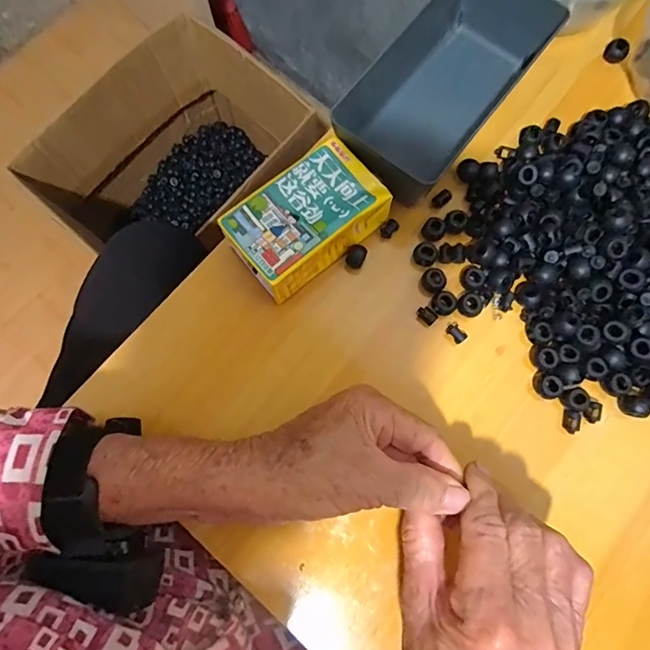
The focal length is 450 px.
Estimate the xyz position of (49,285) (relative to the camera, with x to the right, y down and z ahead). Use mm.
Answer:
(-549, -79, 898)

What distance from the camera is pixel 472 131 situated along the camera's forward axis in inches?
14.53

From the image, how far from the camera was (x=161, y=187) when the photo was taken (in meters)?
0.87

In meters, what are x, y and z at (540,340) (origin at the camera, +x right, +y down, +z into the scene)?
(0.154, 0.011, 0.321)

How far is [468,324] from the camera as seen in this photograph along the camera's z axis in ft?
1.09

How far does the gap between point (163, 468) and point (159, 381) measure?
10.8 cm

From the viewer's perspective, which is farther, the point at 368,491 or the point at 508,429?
the point at 508,429

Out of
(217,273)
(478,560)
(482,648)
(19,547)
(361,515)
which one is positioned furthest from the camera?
(217,273)

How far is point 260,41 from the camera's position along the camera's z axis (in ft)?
3.20

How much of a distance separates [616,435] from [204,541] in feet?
0.95

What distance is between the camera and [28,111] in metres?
1.03

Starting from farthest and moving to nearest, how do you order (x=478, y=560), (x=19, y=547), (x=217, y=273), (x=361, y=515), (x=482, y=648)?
(x=217, y=273) → (x=361, y=515) → (x=19, y=547) → (x=478, y=560) → (x=482, y=648)

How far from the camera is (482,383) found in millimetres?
324

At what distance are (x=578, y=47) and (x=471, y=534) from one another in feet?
1.32

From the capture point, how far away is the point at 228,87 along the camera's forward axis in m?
0.83

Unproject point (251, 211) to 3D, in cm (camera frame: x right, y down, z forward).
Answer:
(-5.0, -7.8, 30.9)

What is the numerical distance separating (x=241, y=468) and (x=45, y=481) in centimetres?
9.8

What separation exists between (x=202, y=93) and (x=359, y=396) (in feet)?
2.51

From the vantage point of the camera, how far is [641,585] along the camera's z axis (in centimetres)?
29.4

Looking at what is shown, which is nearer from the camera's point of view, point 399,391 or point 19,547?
point 19,547

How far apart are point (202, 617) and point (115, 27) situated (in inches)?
50.26

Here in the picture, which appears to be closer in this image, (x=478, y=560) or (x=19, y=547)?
(x=478, y=560)

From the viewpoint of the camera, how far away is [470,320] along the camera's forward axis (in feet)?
1.09
